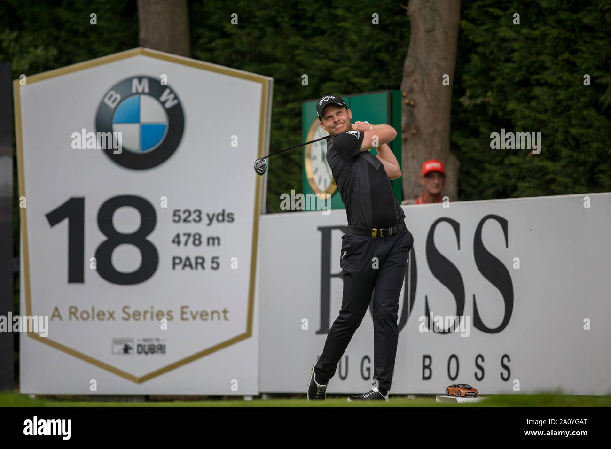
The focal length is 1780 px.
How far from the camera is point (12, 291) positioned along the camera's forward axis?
1633 cm

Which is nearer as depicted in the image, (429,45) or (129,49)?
(429,45)

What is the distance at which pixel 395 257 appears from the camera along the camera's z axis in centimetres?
1057

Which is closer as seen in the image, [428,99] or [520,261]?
[520,261]

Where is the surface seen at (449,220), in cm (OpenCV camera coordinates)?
(117, -3, 1453)

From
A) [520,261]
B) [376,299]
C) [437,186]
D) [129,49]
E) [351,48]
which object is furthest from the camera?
[129,49]

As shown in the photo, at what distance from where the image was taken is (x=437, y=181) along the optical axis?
53.4 ft

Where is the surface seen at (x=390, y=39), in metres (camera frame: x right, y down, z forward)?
(0.93, -2.03, 19.47)

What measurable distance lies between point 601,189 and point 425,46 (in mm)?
2594

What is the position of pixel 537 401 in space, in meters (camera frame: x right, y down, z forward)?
(1.11, 0.84, 8.49)

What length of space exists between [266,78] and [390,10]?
297 centimetres

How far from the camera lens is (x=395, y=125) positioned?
16219 mm

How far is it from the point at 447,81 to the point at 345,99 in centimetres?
155

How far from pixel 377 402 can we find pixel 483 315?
4.50 metres

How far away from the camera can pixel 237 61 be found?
22.0 meters

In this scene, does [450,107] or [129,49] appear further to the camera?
[129,49]

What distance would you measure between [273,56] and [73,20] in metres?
3.68

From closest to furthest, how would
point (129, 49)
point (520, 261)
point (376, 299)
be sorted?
point (376, 299), point (520, 261), point (129, 49)

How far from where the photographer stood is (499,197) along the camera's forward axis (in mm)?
18187

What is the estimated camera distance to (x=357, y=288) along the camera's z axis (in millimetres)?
10586

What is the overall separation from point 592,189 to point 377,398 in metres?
6.86

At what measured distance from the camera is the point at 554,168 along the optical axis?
54.9 feet

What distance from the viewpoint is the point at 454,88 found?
18.9 metres
